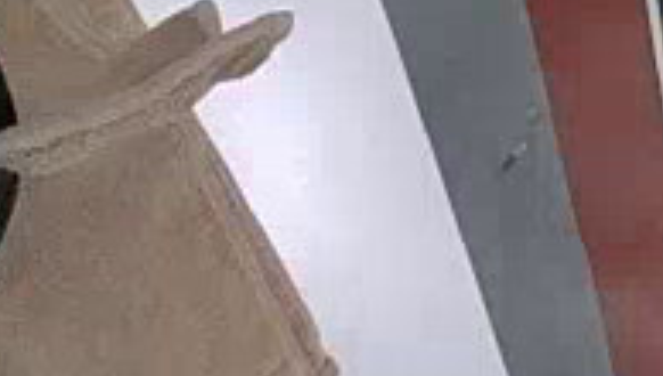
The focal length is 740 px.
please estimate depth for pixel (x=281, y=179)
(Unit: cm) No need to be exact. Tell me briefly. 45 cm from the camera.
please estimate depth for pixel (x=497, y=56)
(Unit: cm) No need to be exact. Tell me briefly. 229 cm from the camera.
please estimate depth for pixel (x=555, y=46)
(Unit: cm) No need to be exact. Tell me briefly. 254 cm from the camera.
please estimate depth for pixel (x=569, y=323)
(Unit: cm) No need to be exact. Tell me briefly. 275 cm from the camera.
